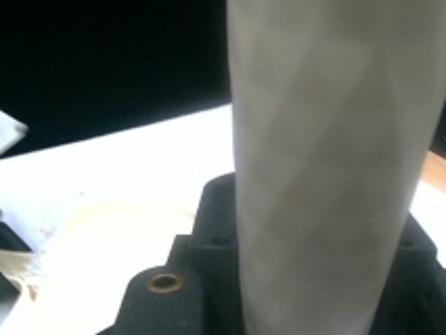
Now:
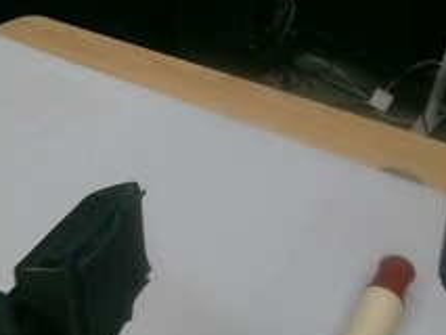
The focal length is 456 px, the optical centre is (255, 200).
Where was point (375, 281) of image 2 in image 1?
out of view
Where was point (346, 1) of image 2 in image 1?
out of view
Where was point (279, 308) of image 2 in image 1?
out of view
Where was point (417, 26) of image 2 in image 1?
out of view
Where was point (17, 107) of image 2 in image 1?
hidden
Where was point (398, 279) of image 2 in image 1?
out of view
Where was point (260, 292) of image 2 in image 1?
out of view
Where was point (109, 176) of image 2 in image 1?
out of view
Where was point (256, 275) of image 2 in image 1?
out of view
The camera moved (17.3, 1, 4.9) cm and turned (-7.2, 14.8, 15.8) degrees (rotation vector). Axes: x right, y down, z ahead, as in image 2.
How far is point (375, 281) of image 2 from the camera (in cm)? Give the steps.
In image 1: out of view, so can't triangulate
Estimated depth ≈ 25.0 cm
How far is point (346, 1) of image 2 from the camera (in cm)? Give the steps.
In image 1: out of view, so can't triangulate
Estimated depth ≈ 177.9 cm
